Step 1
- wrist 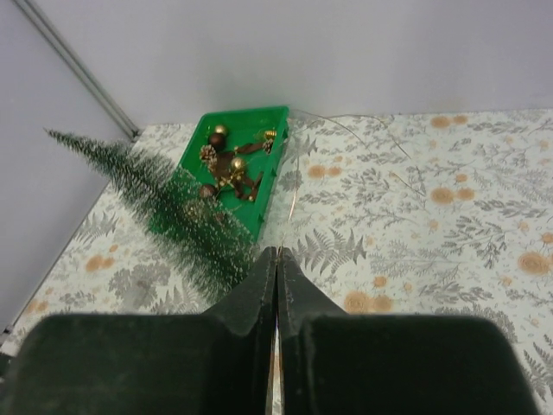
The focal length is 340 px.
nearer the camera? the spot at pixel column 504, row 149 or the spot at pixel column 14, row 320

It's the spot at pixel column 504, row 149.

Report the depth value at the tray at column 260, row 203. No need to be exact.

It's about 68 centimetres away.

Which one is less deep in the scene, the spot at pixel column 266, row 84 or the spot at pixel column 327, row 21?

The spot at pixel column 327, row 21 sits closer.

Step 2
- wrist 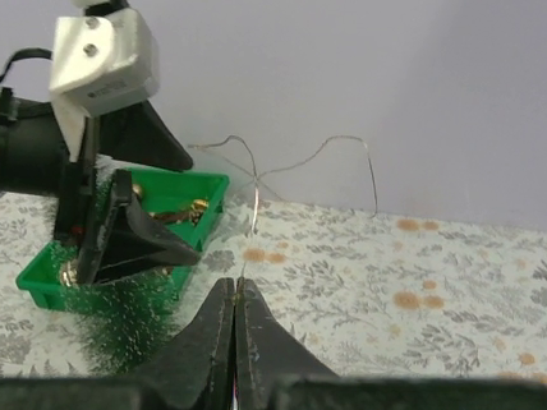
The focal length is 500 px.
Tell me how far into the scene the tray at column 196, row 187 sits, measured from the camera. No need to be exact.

Somewhere near 100 centimetres.

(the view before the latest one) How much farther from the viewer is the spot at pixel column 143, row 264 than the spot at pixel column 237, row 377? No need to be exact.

Around 70 centimetres deeper.

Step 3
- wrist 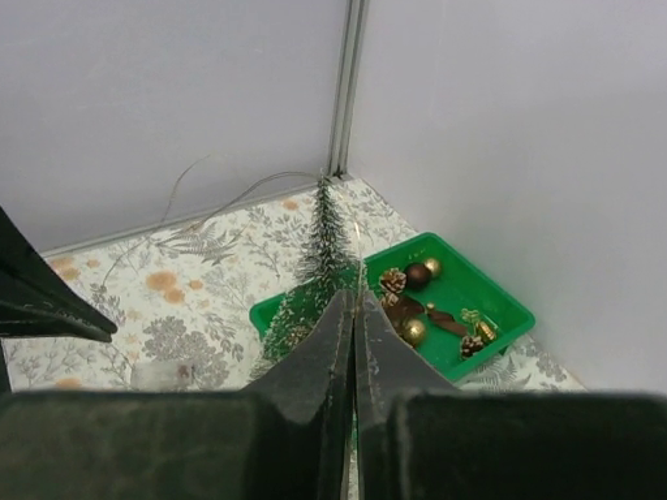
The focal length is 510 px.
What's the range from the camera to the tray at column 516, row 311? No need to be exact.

I'd estimate 79 centimetres.

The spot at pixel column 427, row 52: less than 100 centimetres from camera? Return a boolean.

True

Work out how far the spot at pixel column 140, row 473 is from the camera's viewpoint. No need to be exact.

That's 3 centimetres.

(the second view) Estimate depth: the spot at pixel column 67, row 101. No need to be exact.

Approximately 24 centimetres.

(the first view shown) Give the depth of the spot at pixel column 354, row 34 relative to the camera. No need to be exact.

Around 66 centimetres.

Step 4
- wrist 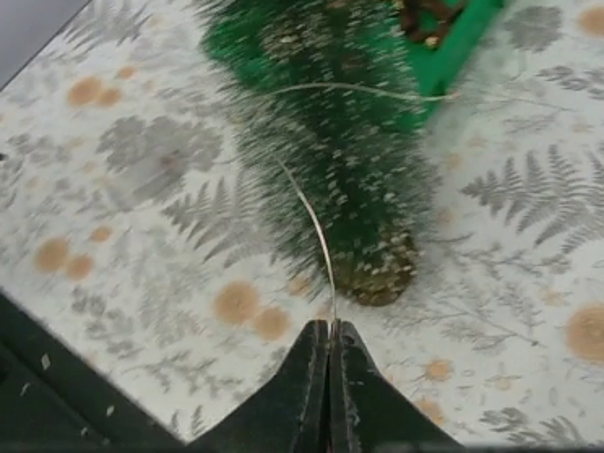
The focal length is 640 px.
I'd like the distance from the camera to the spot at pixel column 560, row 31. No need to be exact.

Roughly 60 centimetres.

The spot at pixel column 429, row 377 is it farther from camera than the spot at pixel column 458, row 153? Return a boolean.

False

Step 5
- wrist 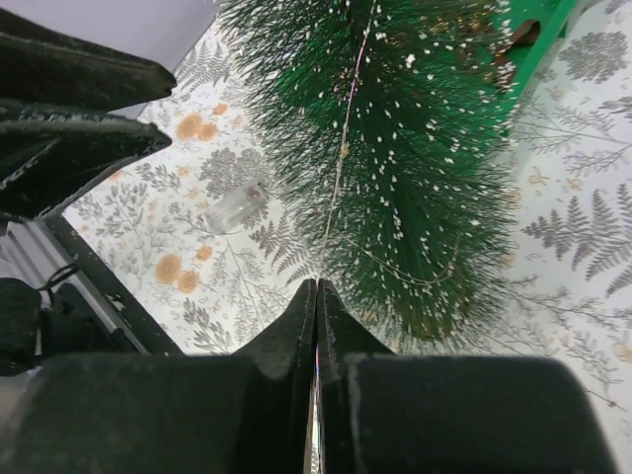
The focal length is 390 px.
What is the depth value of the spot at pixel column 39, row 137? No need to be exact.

It's roughly 14 centimetres from the lens.

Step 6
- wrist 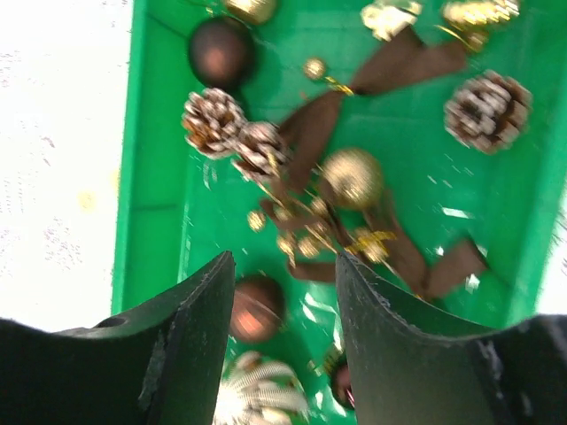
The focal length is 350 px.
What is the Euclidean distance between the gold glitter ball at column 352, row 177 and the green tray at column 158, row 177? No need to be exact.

Just about 14 centimetres.

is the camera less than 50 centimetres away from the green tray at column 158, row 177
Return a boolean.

True

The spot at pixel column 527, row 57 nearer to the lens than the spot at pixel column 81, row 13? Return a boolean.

True

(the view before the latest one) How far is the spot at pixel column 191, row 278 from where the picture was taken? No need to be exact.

Around 47 centimetres.

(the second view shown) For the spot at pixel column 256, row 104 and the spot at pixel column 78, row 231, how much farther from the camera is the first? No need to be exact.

My estimate is 62 centimetres.

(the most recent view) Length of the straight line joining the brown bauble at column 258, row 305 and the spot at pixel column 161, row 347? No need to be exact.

That's roughly 16 centimetres.

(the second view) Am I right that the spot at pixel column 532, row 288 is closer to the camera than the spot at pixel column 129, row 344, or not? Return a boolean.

False

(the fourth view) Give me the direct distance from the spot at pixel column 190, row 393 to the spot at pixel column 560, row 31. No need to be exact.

Approximately 47 centimetres.

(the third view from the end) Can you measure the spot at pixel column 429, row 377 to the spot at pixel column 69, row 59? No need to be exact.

About 60 centimetres apart.

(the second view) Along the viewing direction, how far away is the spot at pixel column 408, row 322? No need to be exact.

73 centimetres, roughly.

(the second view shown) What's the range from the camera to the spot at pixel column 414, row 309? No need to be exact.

About 76 centimetres from the camera.

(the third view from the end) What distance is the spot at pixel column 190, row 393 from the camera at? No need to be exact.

I'd estimate 52 centimetres.

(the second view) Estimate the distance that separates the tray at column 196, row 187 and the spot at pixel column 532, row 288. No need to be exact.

About 61 centimetres.

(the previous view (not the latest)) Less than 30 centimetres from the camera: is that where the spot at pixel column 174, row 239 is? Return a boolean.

False

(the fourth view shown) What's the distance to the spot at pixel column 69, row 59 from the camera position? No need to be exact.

80 centimetres or so.

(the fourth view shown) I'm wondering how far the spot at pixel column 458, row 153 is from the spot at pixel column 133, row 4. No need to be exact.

Approximately 49 centimetres.

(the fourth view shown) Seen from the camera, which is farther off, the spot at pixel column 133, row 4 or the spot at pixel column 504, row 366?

It's the spot at pixel column 133, row 4.

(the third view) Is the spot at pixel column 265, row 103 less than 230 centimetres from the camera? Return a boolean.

True

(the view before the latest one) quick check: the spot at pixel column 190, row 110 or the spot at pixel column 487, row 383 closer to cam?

The spot at pixel column 487, row 383 is nearer.

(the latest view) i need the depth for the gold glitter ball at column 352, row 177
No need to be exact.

It's about 20 centimetres away.

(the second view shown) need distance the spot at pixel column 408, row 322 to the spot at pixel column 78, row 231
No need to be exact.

Around 56 centimetres.

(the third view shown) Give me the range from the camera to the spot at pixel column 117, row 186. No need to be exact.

92 centimetres from the camera.

